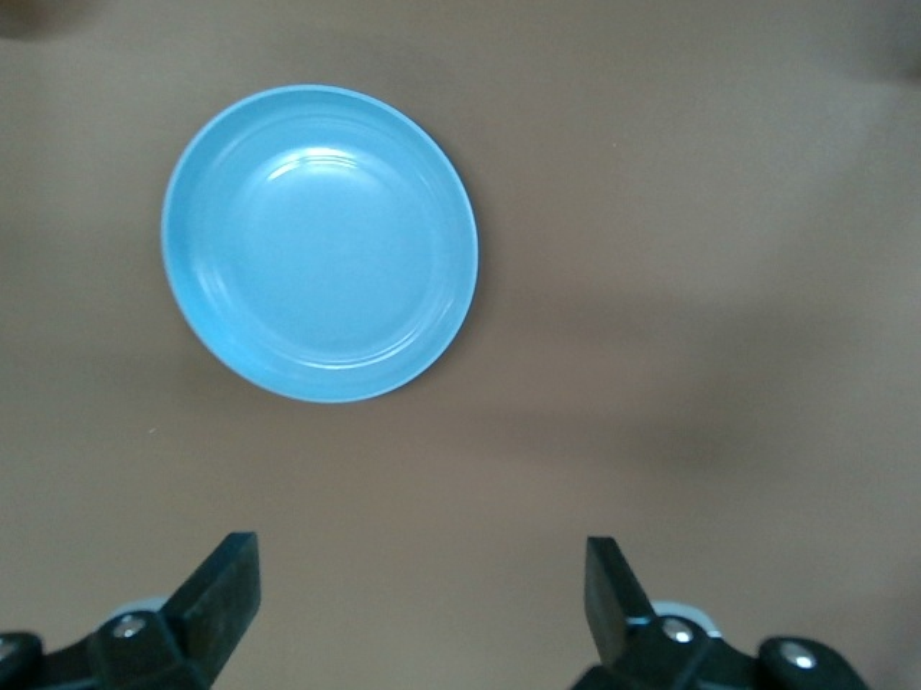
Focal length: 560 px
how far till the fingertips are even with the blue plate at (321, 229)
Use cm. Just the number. 22.0
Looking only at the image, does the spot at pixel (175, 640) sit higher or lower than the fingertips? lower
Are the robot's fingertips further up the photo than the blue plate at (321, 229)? no
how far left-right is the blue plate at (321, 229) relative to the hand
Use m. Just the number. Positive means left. 0.082
